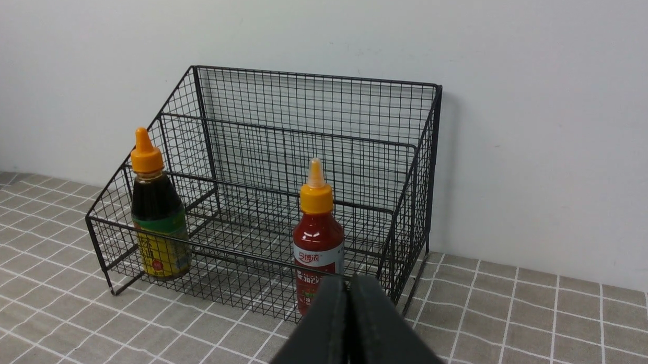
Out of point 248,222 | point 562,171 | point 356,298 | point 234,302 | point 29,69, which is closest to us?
point 356,298

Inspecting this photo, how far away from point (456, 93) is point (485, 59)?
50 mm

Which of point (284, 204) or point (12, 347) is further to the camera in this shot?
point (284, 204)

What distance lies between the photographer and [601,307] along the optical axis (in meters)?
0.550

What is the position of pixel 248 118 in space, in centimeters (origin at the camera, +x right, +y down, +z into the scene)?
(-11.1, -9.4, 70.2)

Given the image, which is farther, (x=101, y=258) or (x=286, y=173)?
(x=286, y=173)

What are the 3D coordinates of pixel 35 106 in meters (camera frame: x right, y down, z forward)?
(-0.530, -0.139, 0.888)

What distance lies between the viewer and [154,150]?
0.527 metres

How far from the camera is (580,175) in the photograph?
0.545 meters

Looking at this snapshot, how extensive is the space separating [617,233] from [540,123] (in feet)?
0.539

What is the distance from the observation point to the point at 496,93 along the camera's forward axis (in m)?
0.543

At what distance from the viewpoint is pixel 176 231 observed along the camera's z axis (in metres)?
0.554

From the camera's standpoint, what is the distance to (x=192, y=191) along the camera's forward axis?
811 millimetres

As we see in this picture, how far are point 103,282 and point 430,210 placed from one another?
0.467 meters

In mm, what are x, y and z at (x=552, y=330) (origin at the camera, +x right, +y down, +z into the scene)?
(254, 166, 523)

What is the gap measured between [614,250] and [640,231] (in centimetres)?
3.9

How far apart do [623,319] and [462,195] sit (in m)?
0.228

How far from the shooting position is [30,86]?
86.7 cm

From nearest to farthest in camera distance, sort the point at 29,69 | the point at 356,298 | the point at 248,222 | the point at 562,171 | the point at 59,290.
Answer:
1. the point at 356,298
2. the point at 562,171
3. the point at 59,290
4. the point at 248,222
5. the point at 29,69

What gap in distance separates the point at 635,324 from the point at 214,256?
0.527m

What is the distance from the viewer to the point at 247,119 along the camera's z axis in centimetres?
70.3

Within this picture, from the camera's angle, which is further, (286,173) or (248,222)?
(248,222)

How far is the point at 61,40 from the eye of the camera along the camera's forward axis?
2.580 ft
